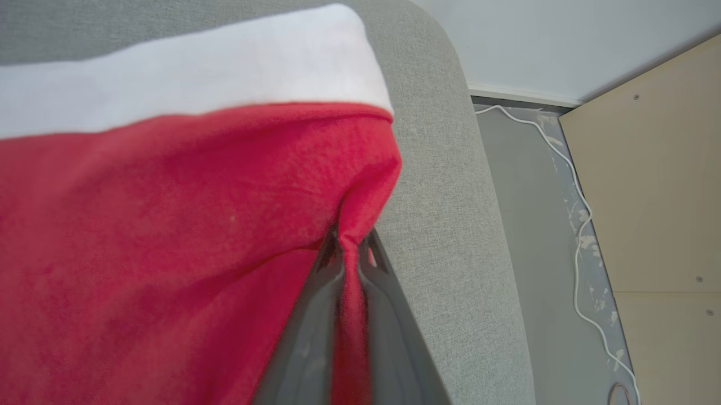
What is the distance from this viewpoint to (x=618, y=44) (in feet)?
1.872

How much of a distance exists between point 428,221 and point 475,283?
0.060 m

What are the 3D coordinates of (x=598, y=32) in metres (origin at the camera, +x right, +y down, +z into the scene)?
(0.485, -0.341, 0.529)

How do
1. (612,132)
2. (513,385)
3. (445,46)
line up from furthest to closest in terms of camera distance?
(612,132)
(445,46)
(513,385)

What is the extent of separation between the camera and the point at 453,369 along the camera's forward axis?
190 millimetres

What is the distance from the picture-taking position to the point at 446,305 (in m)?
0.199

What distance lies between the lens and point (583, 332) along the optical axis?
2.106ft

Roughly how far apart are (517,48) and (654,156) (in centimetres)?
43.2

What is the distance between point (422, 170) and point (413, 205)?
0.032 meters

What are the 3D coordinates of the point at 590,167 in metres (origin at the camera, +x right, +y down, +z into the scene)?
(0.657, -0.093, 0.760)

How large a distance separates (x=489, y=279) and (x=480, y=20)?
1.478ft

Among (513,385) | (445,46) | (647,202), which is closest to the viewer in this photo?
(513,385)

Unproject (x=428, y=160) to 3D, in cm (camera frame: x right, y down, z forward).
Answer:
(5.8, -3.4, 22.8)

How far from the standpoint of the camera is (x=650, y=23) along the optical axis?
52.2 cm

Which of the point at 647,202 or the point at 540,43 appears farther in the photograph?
the point at 647,202

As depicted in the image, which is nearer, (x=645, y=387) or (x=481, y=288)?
(x=481, y=288)

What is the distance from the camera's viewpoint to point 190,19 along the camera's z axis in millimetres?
182

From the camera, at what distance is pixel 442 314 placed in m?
0.196

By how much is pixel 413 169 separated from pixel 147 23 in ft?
0.676

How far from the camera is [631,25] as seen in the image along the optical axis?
1.711 ft

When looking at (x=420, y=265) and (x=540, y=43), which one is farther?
(x=540, y=43)

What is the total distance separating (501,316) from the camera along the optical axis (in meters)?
0.213

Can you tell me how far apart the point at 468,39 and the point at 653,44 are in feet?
1.603
